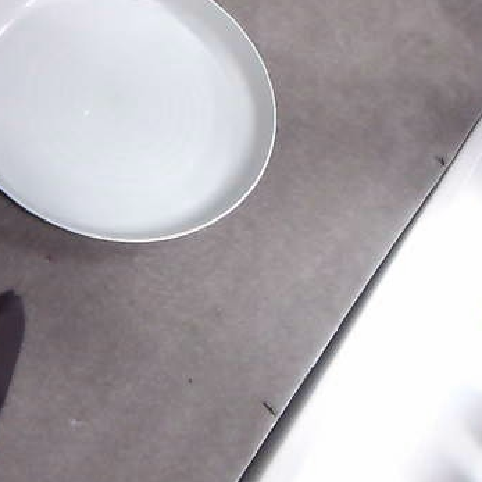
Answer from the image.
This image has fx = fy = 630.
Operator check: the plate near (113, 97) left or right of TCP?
Left
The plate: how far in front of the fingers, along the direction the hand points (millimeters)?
262mm
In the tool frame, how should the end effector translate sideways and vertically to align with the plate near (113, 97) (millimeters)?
Left: 89mm, then down: 30mm
